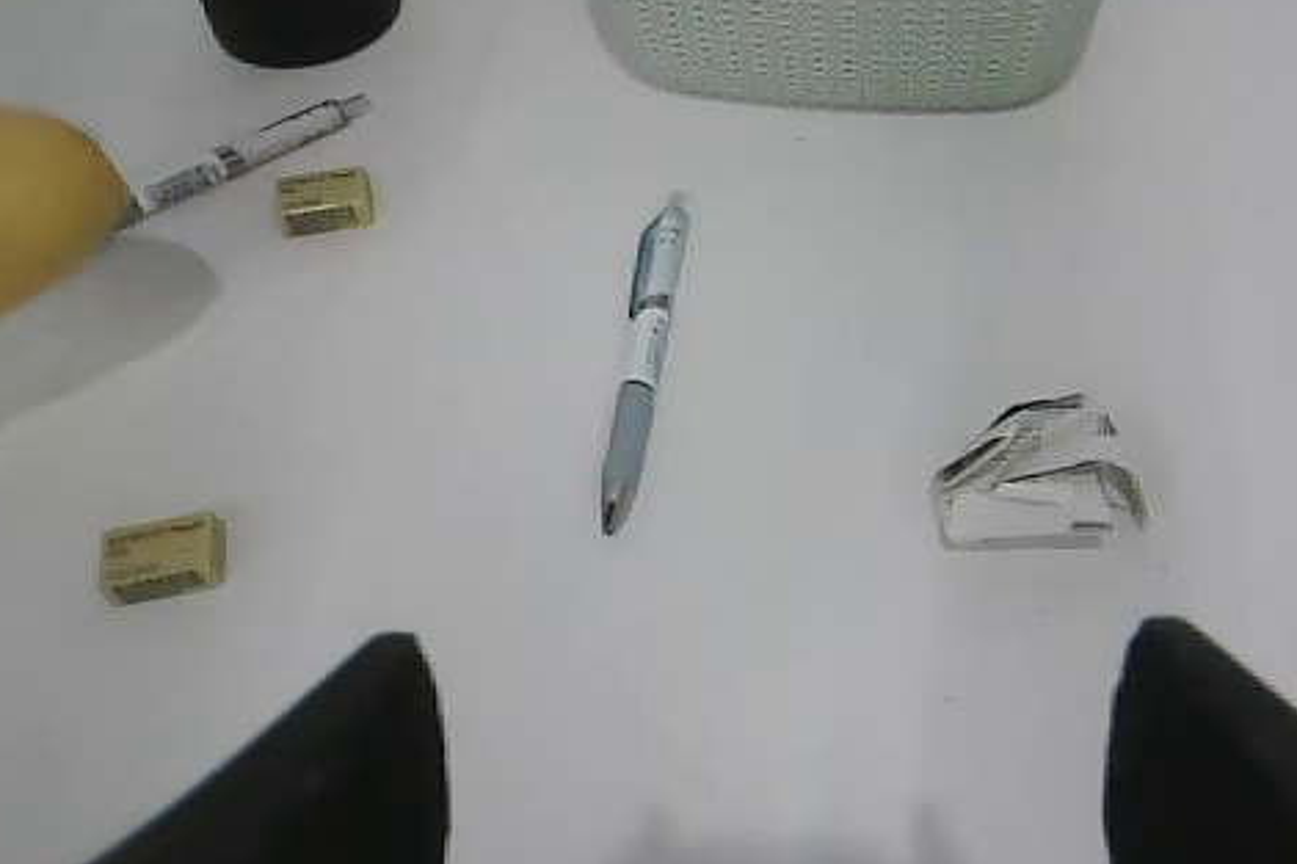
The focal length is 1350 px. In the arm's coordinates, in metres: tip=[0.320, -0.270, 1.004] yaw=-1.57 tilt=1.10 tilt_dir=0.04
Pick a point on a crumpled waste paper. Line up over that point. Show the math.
Crumpled waste paper: at (1044, 476)
Spot straight below the gripper: below the picture
Error right in the picture ≈ 0.069 m
Error up in the picture ≈ 0.187 m
Picture right, in the arm's axes = (cos(yaw), sin(yaw)) = (cos(-1.57), sin(-1.57)) = (0.001, -1.000)
Picture up, in the arm's axes = (-sin(yaw), cos(yaw)) = (1.000, 0.001)
Move = error right × picture right + error up × picture up = 0.069 × (0.001, -1.000) + 0.187 × (1.000, 0.001) = (0.187, -0.069) m
New position = tip + move = (0.320, -0.270) + (0.187, -0.069) = (0.507, -0.339) m
Length of the move = √(0.187² + (-0.069)²) = 0.199 m
Lined up before moving (within 0.02 m)? 0.199 ≥ 0.02, so no
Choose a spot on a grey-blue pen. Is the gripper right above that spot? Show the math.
Grey-blue pen: at (638, 365)
Spot straight below the gripper: below the picture
Error right in the picture ≈ -0.054 m
Error up in the picture ≈ 0.232 m
Picture right, in the arm's axes = (cos(yaw), sin(yaw)) = (cos(-1.57), sin(-1.57)) = (0.001, -1.000)
Picture up, in the arm's axes = (-sin(yaw), cos(yaw)) = (1.000, 0.001)
Move = error right × picture right + error up × picture up = -0.054 × (0.001, -1.000) + 0.232 × (1.000, 0.001) = (0.232, 0.054) m
New position = tip + move = (0.320, -0.270) + (0.232, 0.054) = (0.552, -0.216) m
Length of the move = √(0.232² + 0.054²) = 0.238 m
Lined up (within 0.02 m)? 0.238 ≥ 0.02, so no
